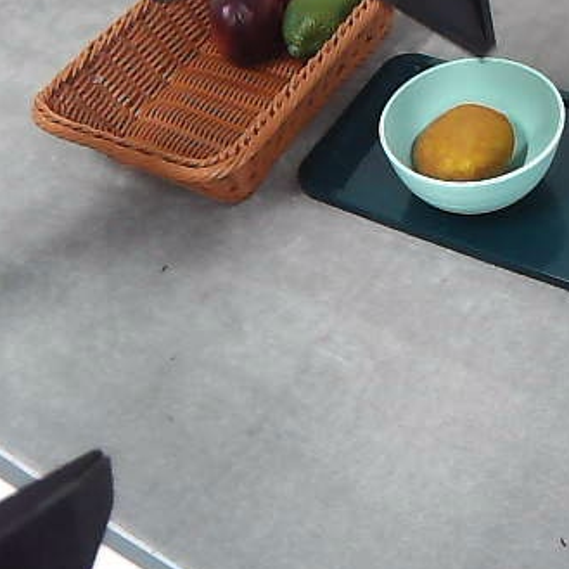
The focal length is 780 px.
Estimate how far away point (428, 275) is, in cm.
51.0
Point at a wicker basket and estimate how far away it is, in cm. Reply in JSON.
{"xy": [177, 99], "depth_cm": 64.2}
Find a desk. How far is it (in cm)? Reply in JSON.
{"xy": [350, 376], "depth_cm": 47.2}
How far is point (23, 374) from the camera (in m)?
0.510
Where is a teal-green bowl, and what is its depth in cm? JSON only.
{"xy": [497, 82], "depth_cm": 54.3}
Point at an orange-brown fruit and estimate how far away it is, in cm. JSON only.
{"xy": [464, 142], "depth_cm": 51.1}
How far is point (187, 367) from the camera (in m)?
0.493
